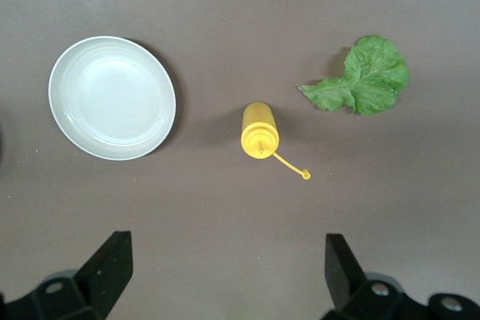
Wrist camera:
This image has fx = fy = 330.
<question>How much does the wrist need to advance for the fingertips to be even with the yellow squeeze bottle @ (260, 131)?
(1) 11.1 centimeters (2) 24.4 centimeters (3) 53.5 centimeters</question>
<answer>2</answer>
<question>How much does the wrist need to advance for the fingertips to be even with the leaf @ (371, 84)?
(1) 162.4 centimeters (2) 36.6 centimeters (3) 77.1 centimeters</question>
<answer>2</answer>
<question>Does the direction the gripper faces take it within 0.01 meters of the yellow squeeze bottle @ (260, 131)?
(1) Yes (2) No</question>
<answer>2</answer>
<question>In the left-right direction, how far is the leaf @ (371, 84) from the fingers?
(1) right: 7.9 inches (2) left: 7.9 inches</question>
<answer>1</answer>
